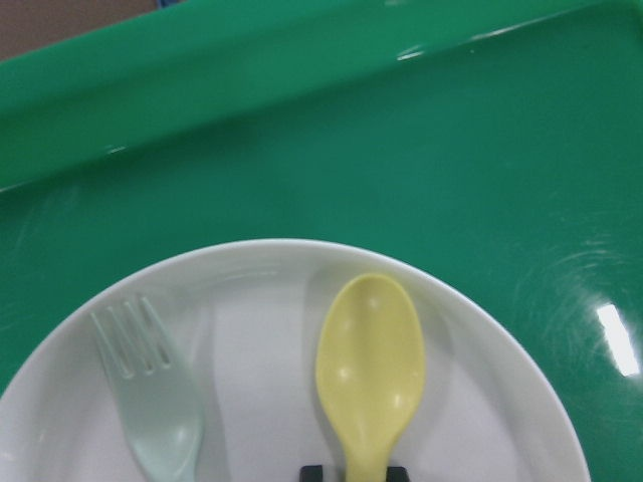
How much distance separates the camera from the fork at 156,412?
Answer:
150 mm.
How much distance separates the camera from the spoon at 371,367?
Answer:
143 mm.
How much distance separates the camera from the spot at 423,399?
Answer:
150 mm.
